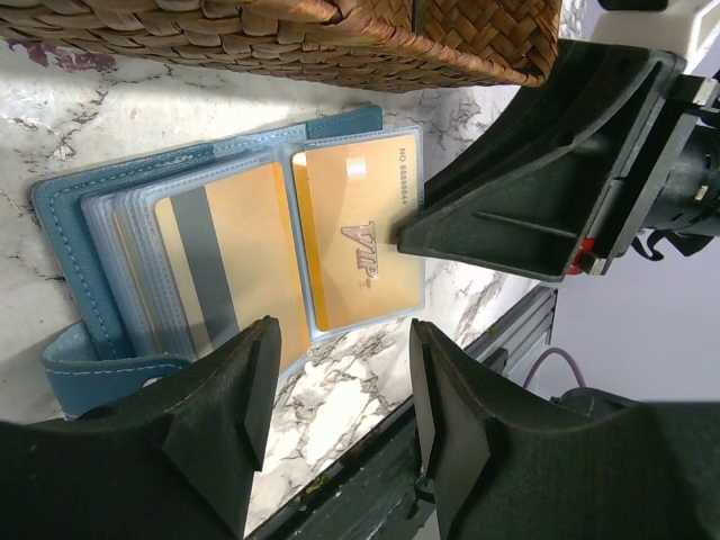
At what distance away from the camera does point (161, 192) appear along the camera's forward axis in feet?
0.42

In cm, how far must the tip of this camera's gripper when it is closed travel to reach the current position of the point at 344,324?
6.5

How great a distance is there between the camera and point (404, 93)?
24.8cm

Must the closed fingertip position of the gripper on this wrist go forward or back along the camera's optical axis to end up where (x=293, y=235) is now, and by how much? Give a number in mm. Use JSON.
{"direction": "forward", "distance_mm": 36}

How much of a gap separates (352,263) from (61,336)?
11.4 cm

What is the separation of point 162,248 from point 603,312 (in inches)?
25.05

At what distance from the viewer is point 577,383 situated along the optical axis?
66.4 centimetres

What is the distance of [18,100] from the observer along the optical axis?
11.0 cm

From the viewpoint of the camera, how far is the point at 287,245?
0.578ft

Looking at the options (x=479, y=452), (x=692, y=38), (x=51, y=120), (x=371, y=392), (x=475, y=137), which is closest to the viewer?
(x=479, y=452)

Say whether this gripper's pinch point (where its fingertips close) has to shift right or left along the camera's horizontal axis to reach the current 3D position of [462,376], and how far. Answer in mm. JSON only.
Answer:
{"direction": "right", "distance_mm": 28}

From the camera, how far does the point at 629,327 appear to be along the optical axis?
23.82 inches

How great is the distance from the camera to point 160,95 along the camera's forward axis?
0.14 meters

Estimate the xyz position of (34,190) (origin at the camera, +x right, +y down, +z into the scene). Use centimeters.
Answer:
(-8.7, -2.2, 11.5)

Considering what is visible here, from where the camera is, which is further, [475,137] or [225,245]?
[475,137]

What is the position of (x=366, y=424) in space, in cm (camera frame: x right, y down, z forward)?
(0.2, 9.7, 28.7)

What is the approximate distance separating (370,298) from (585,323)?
53.9cm

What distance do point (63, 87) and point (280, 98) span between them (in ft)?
0.26

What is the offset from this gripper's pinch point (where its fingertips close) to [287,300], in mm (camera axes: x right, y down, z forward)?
(-25, -8, 33)

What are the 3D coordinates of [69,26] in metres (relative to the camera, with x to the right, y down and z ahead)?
(-0.063, -0.054, 0.094)

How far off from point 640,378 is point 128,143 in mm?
689

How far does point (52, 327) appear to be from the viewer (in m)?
0.13

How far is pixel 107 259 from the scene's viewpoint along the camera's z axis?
0.13 metres

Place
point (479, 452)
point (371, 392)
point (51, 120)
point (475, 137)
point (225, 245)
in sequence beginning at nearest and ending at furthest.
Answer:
1. point (479, 452)
2. point (51, 120)
3. point (225, 245)
4. point (371, 392)
5. point (475, 137)

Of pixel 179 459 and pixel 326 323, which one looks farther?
pixel 326 323

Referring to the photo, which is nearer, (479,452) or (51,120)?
(479,452)

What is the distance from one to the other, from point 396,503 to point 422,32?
0.33 meters
